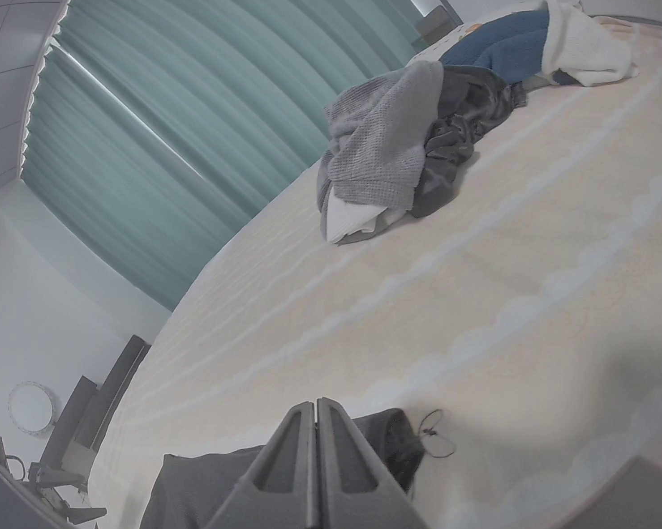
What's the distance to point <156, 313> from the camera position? 211.5 cm
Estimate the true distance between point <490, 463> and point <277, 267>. 37.0 cm
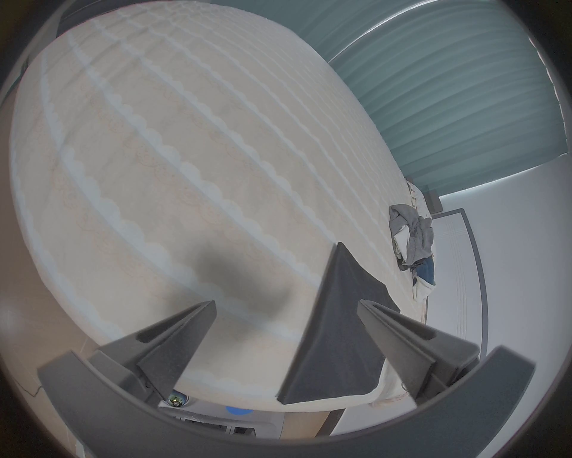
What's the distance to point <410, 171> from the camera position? 128.3 cm
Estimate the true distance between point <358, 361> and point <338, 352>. 7.4 cm
